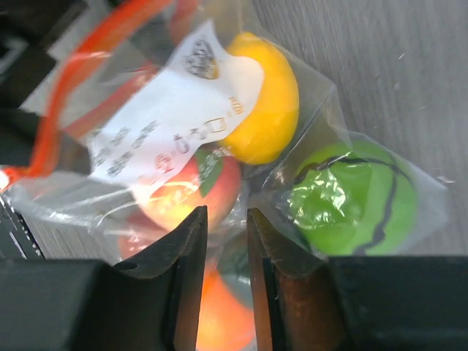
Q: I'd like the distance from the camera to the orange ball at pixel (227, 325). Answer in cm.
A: Approx. 20.7 cm
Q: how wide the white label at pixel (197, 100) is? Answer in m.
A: Approx. 0.044 m
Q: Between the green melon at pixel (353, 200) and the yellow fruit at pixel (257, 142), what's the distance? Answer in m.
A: Approx. 0.068 m
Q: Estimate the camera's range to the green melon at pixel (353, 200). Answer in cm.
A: Approx. 17.2 cm
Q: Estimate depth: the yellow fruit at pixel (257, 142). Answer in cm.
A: Approx. 17.9 cm
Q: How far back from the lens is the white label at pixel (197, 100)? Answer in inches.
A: Approx. 6.0 in
